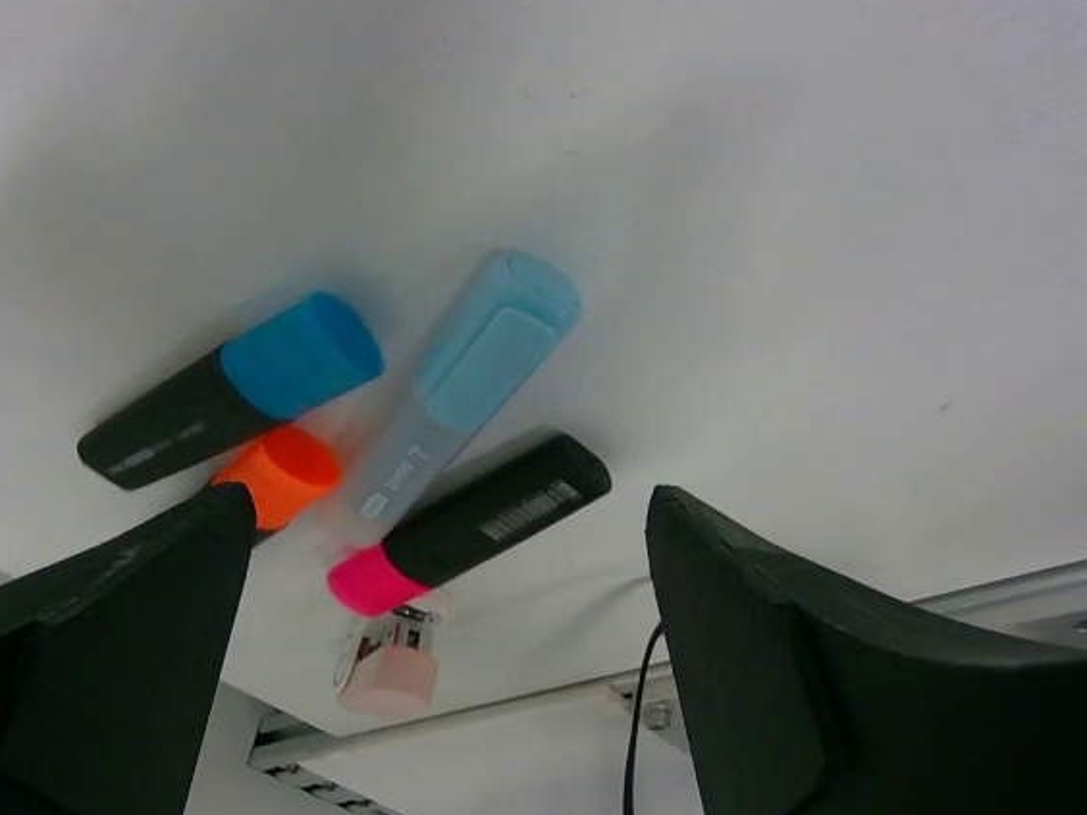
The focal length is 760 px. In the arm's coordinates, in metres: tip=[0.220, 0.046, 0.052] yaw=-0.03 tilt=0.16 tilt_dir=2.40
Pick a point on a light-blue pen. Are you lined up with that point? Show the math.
Light-blue pen: at (519, 309)
Where the gripper would land: (468, 378)
Offset right in the image: about 0.010 m
Offset up in the image: about 0.018 m
Image right, in the arm's axes = (cos(yaw), sin(yaw)) = (cos(-0.03), sin(-0.03)) = (1.000, -0.030)
Image up, in the arm's axes = (-sin(yaw), cos(yaw)) = (0.030, 1.000)
Move = offset right * image right + offset up * image up = 0.010 * (1.000, -0.030) + 0.018 * (0.030, 1.000) = (0.011, 0.018) m
Goal = tip + move = (0.220, 0.046) + (0.011, 0.018) = (0.231, 0.064) m
Length of the move = sqrt(0.011^2 + 0.018^2) = 0.021 m
Lined up (within 0.02 m)? 0.021 >= 0.02, so no
